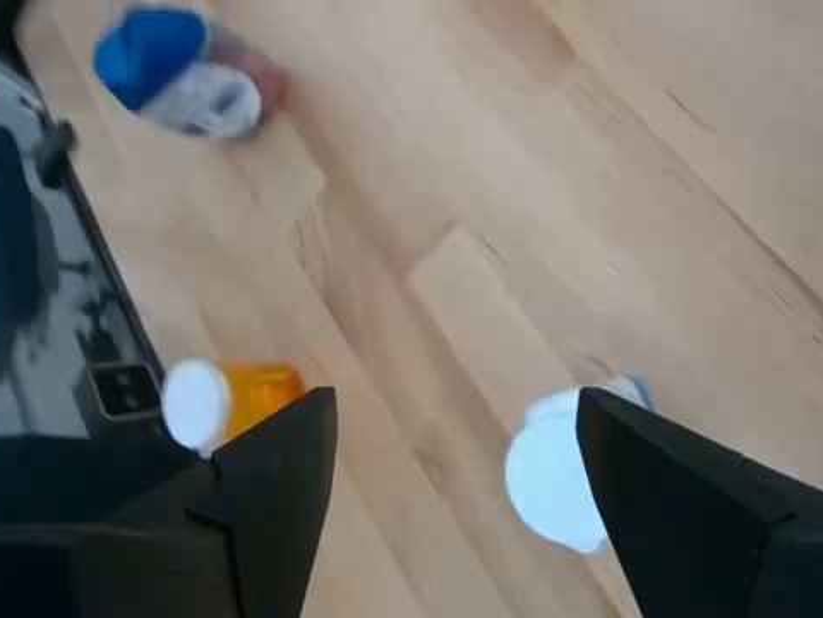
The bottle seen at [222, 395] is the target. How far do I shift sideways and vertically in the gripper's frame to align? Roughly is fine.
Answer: Aligning the claw with the bottle seen at [222, 395] in the gripper's frame takes 11cm to the left and 8cm down.
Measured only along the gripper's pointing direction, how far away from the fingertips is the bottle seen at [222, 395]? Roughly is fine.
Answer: Along the gripper's pointing direction, the bottle seen at [222, 395] lies ahead of the fingertips by 15cm.
